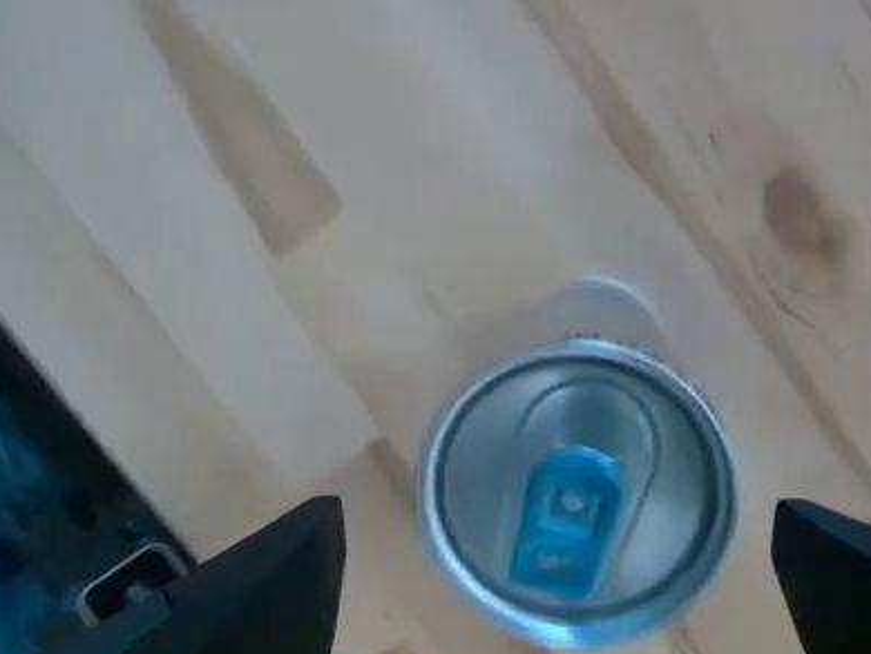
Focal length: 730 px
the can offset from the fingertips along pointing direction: 1.1 cm
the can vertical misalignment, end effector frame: 0.4 cm up
